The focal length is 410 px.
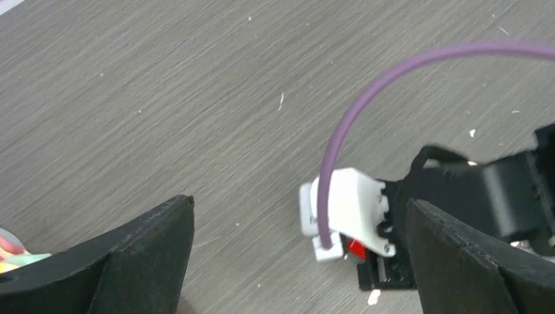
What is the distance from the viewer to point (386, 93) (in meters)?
0.507

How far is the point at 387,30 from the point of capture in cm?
52.7

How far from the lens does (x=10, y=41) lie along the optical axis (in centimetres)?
55.1

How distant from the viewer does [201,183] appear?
0.491 meters

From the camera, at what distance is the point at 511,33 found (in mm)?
518

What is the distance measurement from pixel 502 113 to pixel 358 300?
0.294 m

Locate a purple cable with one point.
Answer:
[471, 49]

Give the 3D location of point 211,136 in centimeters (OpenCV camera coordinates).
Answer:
(-8.0, -2.5, 50.4)

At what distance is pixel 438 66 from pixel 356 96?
0.116 metres

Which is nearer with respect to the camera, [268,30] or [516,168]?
[516,168]

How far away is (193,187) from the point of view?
19.31 inches

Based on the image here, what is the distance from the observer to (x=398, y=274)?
300 millimetres

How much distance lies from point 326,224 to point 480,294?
196 mm

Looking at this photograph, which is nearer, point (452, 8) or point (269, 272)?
point (269, 272)

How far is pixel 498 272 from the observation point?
0.076 metres

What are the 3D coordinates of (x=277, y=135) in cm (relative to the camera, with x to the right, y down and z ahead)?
(0.1, -2.6, 50.0)

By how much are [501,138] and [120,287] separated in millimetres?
505
